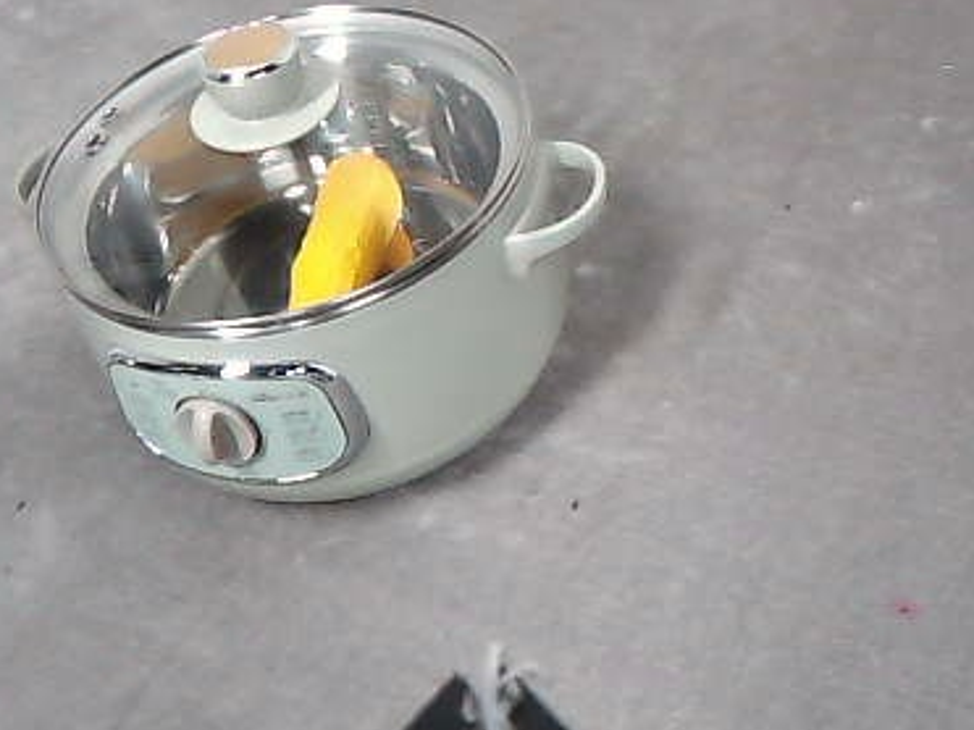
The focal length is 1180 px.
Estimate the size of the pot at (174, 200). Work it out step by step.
Physical size: about 22.4 cm
Edge pixels: (99, 359), (546, 142)
Size in the image = sqrt((546 - 99)^2 + (359 - 142)^2) = 497 px
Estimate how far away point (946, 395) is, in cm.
57.4
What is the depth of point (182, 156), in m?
0.619
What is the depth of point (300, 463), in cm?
53.7
